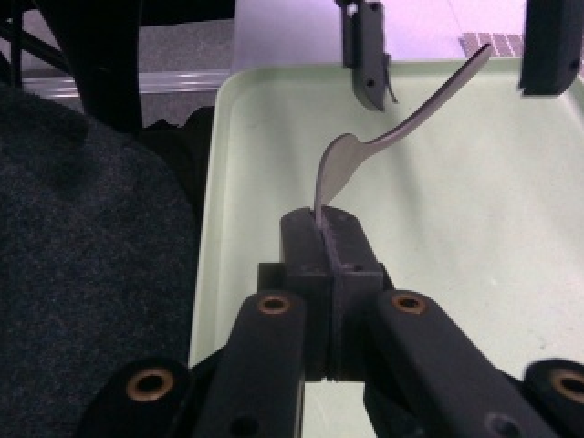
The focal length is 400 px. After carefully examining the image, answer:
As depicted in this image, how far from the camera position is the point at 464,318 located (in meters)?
0.210

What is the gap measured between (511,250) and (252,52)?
24.8 cm

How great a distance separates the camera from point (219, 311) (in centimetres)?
21.5

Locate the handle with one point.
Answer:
(442,88)

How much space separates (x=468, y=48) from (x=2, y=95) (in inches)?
14.10

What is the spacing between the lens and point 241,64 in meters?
0.325

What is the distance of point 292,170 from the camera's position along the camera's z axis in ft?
0.868

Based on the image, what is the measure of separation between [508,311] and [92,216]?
24.6 cm

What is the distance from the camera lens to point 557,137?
0.275 metres

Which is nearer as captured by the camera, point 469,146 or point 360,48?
point 360,48

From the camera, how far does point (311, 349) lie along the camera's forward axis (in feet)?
0.265

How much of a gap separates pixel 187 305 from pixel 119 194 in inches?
3.66

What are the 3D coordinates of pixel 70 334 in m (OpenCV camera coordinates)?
(-0.109, 0.057, 0.191)

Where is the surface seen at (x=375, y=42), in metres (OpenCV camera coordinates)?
(0.031, -0.066, 0.149)

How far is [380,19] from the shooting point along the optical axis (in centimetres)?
15.0

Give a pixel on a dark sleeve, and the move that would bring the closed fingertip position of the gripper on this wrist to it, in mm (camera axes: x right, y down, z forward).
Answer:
[31,274], offset (-138, 22, 85)

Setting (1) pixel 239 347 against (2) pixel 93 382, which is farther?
(2) pixel 93 382

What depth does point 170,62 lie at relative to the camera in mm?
1412

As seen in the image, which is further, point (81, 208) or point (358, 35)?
point (81, 208)
